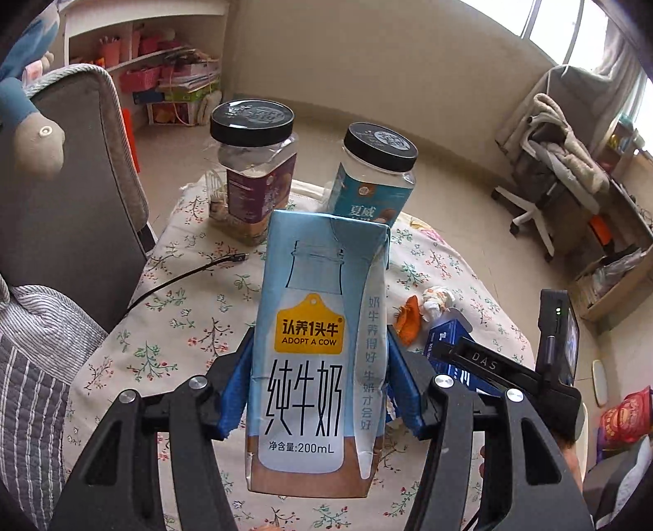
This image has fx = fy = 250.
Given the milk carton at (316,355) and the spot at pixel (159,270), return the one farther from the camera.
the spot at pixel (159,270)
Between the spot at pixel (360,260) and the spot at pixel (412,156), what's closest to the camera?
the spot at pixel (360,260)
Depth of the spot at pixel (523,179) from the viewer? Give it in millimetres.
1230 mm
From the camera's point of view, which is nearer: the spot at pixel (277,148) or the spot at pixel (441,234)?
the spot at pixel (277,148)
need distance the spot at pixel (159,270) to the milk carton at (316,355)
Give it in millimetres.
282 mm
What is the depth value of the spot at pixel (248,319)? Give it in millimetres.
269 mm
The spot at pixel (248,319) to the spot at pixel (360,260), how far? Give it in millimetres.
207 mm
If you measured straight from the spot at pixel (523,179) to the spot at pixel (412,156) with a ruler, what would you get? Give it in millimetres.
1601 mm
